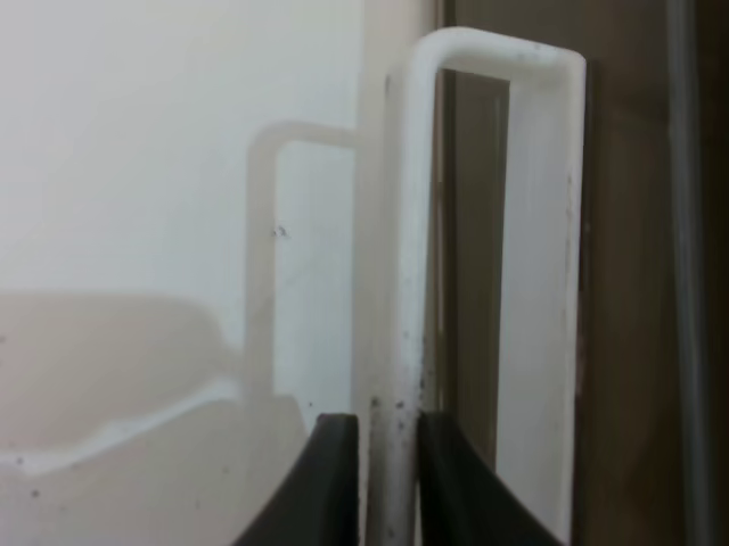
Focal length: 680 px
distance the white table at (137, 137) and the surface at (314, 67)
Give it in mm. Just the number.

50

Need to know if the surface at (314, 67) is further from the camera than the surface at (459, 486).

Yep.

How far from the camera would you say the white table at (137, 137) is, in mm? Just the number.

161

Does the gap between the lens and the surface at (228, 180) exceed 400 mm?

Nope.

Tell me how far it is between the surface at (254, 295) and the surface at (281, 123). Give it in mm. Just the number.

45

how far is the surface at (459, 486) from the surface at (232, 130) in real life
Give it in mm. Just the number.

113

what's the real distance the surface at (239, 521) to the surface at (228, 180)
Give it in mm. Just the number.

84

